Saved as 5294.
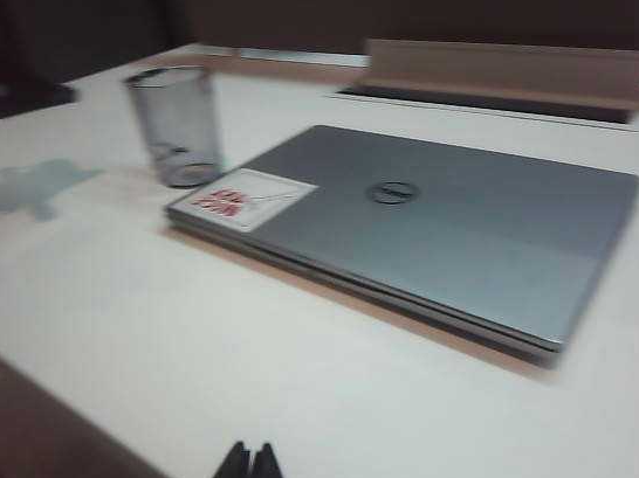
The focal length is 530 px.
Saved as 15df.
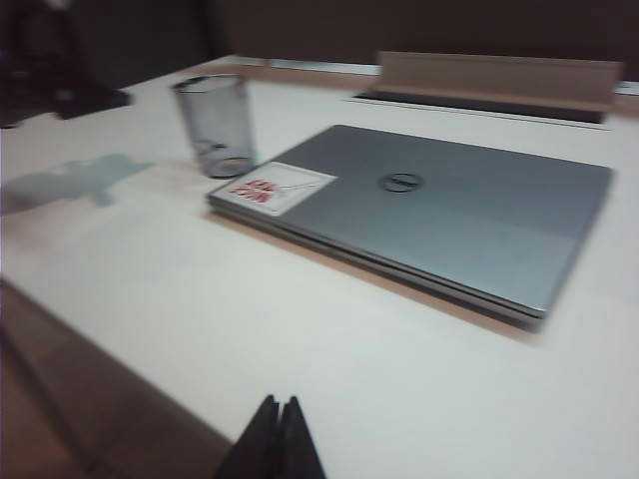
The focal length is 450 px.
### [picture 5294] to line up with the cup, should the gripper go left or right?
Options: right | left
left

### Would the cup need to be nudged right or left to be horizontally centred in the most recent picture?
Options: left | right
right

